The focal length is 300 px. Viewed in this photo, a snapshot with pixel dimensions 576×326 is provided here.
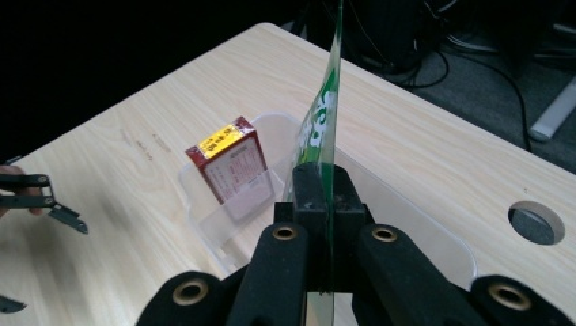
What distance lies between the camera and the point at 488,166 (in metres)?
0.345

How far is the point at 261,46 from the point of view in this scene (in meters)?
0.541

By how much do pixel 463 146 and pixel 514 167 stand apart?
5.7cm

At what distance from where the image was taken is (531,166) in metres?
0.338

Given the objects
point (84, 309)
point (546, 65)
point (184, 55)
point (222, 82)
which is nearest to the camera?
point (84, 309)

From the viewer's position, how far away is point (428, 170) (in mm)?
350

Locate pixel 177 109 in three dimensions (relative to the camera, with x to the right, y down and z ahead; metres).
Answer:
(-0.175, -0.088, 0.470)

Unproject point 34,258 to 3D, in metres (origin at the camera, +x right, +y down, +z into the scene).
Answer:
(-0.298, 0.112, 0.346)

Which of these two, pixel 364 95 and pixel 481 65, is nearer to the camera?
pixel 364 95

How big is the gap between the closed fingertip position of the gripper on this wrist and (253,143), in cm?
15.8

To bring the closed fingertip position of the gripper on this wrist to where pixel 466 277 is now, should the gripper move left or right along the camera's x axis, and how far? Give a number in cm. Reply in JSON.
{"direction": "right", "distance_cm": 12.0}

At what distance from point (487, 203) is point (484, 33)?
1.441 m

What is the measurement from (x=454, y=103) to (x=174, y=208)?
126.4cm

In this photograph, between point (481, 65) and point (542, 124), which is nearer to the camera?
point (542, 124)

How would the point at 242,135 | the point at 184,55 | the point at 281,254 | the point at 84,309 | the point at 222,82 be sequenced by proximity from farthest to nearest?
the point at 184,55 > the point at 222,82 > the point at 84,309 > the point at 242,135 > the point at 281,254

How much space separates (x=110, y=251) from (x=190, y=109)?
0.765 ft

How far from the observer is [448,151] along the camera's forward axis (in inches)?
14.29

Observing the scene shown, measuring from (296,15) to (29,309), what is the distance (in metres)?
1.361

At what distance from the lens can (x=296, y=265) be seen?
0.060 metres

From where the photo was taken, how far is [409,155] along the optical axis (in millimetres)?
366

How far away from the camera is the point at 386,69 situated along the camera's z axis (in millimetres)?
1390

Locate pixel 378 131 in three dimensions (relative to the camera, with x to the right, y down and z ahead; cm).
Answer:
(12.2, -4.4, 39.5)

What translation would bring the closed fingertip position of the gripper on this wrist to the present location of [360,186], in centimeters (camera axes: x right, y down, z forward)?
(6.0, 1.3, 16.4)

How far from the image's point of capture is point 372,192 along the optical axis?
26.4cm

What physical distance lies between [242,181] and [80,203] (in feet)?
0.821

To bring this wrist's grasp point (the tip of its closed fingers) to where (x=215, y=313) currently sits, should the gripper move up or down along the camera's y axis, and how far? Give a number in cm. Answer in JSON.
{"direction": "down", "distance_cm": 1.9}

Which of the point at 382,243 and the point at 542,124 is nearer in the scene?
the point at 382,243
